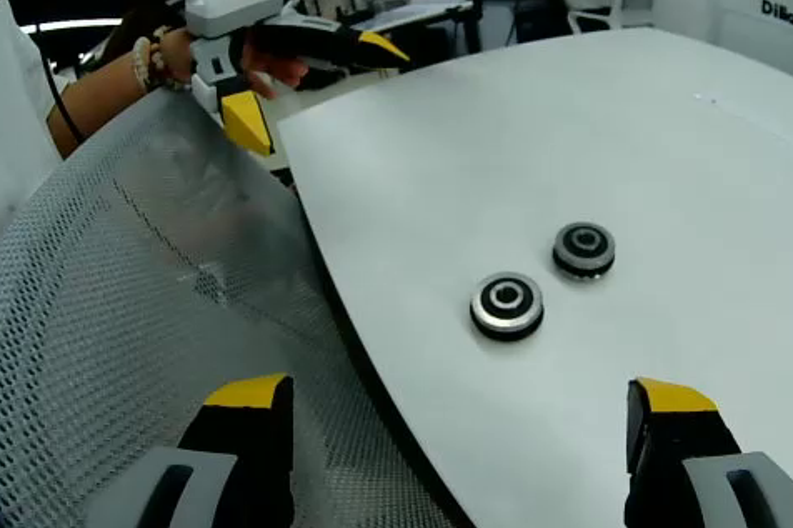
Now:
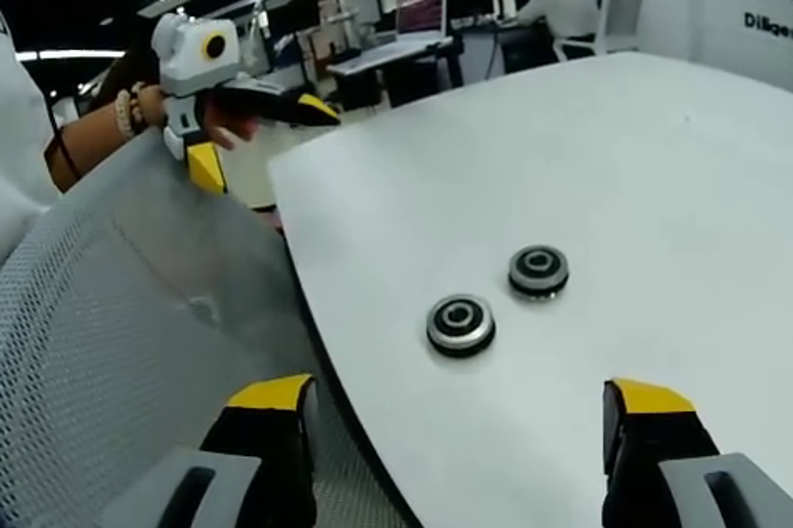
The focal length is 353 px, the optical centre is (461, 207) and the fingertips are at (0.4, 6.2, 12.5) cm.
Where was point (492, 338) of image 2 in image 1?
[540, 322]
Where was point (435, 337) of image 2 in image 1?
[481, 318]
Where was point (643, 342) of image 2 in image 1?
[682, 330]
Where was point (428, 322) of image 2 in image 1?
[473, 301]
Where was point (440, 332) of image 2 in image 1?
[487, 313]
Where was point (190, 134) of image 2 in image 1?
[225, 81]
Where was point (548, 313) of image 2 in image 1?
[596, 296]
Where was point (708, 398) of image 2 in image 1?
[735, 393]
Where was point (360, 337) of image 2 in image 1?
[397, 315]
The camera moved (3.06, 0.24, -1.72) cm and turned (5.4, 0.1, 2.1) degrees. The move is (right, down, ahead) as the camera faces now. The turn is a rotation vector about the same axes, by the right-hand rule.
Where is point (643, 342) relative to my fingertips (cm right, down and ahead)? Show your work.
In image 1: (682, 330)
Lens distortion: too large to triangulate
Estimated depth ~ 19.3 cm
Right of the camera ~ 11.7 cm
Down from the camera ~ 8.7 cm
Offset = (right, down, depth) - fingertips = (11.7, 8.7, 19.3) - (0.4, 6.2, 12.5) = (11.3, 2.5, 6.8) cm
Between the fingers? no
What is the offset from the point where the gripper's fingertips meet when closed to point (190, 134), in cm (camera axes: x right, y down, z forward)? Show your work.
In image 1: (225, 81)
Lens distortion: too large to triangulate
Estimated depth ~ 21.2 cm
Right of the camera ~ -21.1 cm
Down from the camera ~ -5.7 cm
Offset = (right, down, depth) - fingertips = (-21.1, -5.7, 21.2) - (0.4, 6.2, 12.5) = (-21.5, -11.9, 8.7) cm
Between the fingers? no
